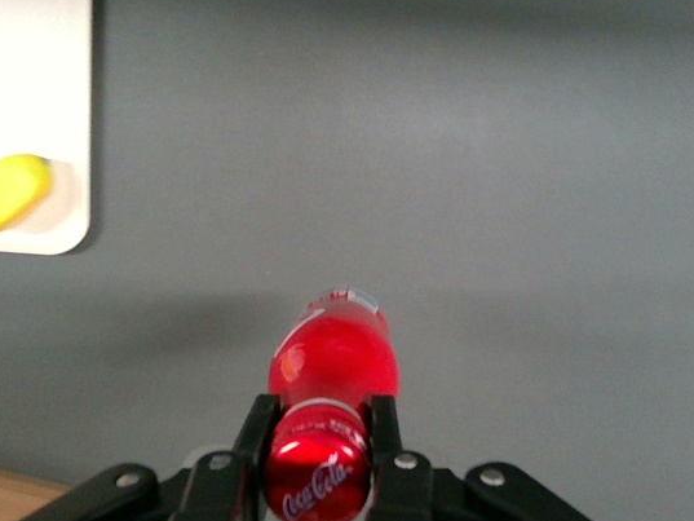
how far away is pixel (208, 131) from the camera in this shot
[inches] Pixel (208, 131) sits about 18.8 inches away.
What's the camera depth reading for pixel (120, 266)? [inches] 19.3 inches from the camera.
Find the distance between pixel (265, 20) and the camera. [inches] Somewhere near 18.2 inches.
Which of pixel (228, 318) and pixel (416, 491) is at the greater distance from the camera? pixel (228, 318)
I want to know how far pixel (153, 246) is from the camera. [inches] It's about 19.3 inches away.
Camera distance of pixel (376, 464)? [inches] Somewhere near 4.6 inches.
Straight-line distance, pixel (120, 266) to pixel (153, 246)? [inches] Best guess: 1.5 inches.
